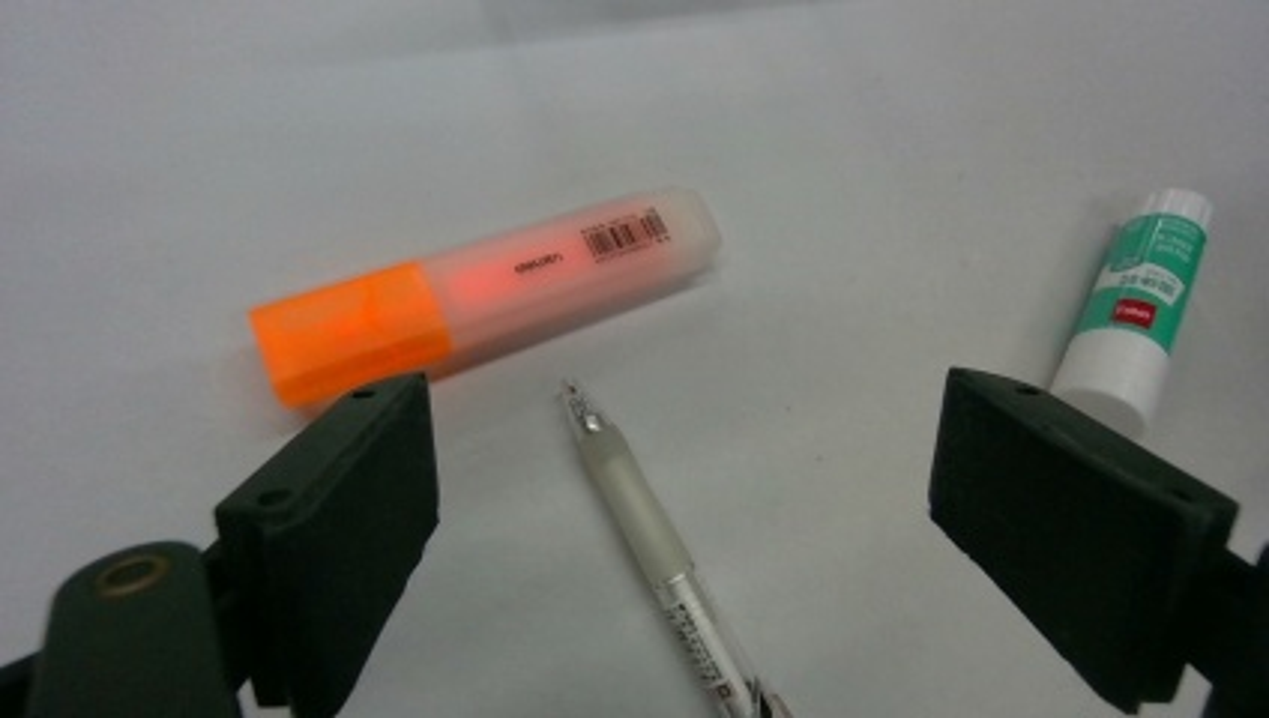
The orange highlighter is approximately 1.2 inches in width.
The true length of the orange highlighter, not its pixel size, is 4.7 inches.
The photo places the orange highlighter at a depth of 6.3 inches.
